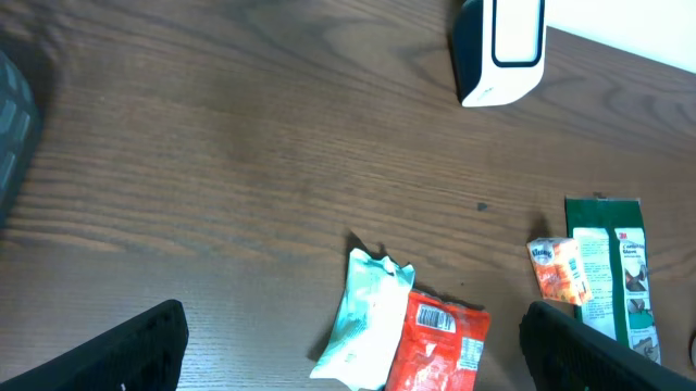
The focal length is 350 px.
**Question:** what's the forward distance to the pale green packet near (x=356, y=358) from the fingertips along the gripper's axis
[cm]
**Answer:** 16.3 cm

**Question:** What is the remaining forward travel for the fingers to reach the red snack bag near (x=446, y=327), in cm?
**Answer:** 19.7 cm

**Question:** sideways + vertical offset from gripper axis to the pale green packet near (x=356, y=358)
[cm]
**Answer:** right 0.6 cm, down 21.6 cm

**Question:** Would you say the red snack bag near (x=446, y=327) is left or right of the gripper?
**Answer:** right

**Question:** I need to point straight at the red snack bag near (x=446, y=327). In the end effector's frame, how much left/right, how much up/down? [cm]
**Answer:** right 9.9 cm, down 21.1 cm

